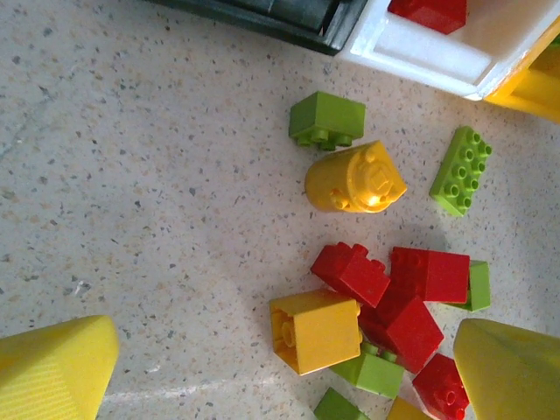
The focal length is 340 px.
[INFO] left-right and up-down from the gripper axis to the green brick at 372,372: 4.9 centimeters to the right, 9.4 centimeters down
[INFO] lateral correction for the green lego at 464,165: right
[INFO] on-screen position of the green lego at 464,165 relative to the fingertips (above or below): above
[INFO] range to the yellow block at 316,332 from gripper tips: 8.8 centimeters
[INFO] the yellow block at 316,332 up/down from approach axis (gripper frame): 6.3 centimeters down
